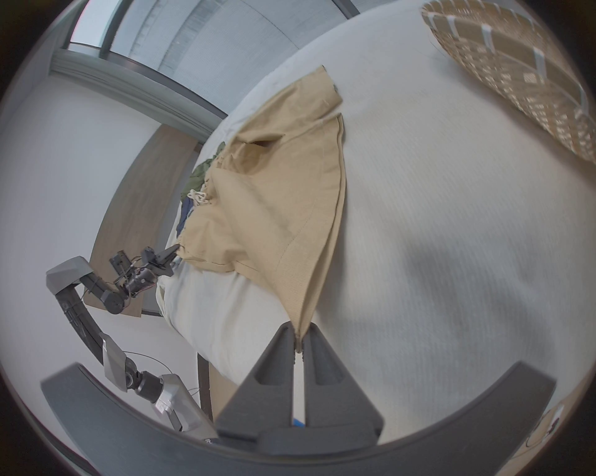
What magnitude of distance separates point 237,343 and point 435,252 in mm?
217

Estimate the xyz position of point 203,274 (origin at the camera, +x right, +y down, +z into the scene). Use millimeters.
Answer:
(-199, 76, 308)

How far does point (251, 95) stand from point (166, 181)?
2.812 feet

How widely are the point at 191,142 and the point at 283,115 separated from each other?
4.777ft

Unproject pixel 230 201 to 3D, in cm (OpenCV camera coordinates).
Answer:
(-7.8, -4.4, 17.8)

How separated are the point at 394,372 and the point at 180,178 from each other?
4.885 feet

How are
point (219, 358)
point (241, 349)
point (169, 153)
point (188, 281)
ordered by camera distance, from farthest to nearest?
point (169, 153) → point (188, 281) → point (219, 358) → point (241, 349)

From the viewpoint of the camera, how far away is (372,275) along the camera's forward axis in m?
0.10

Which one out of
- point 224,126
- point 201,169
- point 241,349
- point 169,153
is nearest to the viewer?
point 241,349

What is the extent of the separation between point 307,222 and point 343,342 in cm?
9.3

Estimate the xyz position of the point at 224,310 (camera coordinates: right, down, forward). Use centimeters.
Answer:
(-10.5, 10.5, 20.9)

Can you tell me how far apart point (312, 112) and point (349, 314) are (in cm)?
24.9

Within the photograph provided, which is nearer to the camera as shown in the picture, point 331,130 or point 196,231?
point 331,130

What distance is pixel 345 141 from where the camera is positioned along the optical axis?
0.15 metres

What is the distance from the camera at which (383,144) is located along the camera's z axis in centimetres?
11.5

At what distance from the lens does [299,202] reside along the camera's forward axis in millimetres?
147

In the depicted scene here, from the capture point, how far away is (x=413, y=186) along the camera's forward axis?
0.09 m

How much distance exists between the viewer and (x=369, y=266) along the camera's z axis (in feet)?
0.33

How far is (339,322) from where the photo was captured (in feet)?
0.34

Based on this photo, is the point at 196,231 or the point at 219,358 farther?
the point at 196,231

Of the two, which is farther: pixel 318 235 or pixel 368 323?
pixel 318 235

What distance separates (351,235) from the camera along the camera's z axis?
0.382 ft

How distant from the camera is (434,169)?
8.3 cm
